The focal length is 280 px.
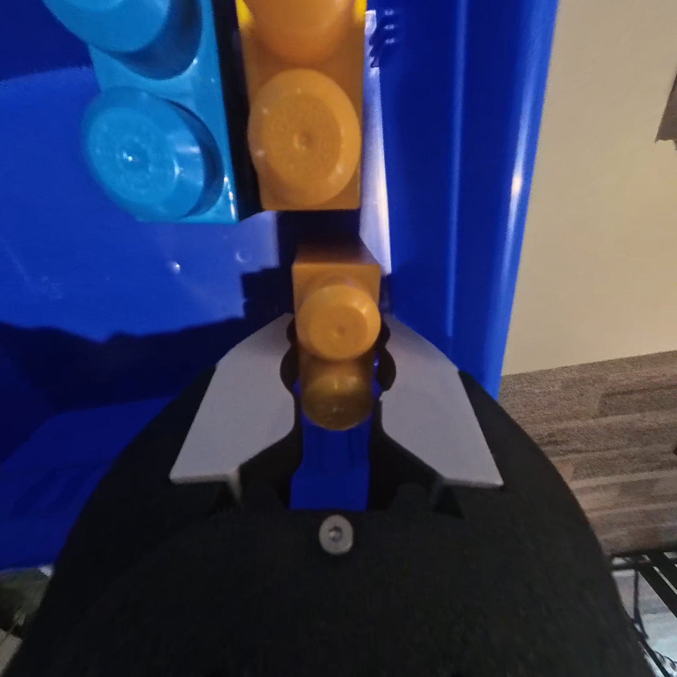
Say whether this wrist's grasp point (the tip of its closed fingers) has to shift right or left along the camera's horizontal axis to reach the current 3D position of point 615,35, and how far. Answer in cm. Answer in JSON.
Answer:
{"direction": "right", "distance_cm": 12.8}

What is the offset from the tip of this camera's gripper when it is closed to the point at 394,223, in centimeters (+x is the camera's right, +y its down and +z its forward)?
(3.0, -5.2, 0.7)

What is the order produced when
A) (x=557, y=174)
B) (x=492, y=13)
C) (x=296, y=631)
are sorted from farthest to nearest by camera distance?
(x=557, y=174) → (x=492, y=13) → (x=296, y=631)

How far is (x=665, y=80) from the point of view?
0.459 ft

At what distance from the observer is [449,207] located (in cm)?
9.4

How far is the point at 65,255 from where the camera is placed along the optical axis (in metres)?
0.163

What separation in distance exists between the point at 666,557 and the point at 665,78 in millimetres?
2974

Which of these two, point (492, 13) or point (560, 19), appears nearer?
point (492, 13)

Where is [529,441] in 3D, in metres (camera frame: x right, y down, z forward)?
(0.047, 0.025, 0.070)

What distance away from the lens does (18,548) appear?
139 mm

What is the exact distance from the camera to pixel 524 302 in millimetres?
194

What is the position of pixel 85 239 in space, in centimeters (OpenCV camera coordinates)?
(-14.2, -5.6, 16.0)

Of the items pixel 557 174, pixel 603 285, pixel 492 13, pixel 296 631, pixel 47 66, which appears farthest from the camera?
pixel 603 285

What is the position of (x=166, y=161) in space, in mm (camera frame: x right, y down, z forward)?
(-39, -40, 64)

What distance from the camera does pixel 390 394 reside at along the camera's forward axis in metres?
0.083

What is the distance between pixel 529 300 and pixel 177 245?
22.6cm

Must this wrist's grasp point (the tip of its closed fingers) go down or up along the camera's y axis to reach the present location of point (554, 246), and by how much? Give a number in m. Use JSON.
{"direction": "up", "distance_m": 0.048}

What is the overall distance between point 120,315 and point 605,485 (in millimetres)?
2190

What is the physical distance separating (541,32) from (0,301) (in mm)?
276

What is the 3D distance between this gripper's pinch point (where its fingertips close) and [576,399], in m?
1.503

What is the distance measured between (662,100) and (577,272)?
0.289 ft

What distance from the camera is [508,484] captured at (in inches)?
2.42

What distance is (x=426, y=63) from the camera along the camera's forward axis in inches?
3.55

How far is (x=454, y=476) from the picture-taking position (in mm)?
63

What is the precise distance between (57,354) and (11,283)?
1.94 inches

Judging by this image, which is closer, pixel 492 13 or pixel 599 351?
pixel 492 13
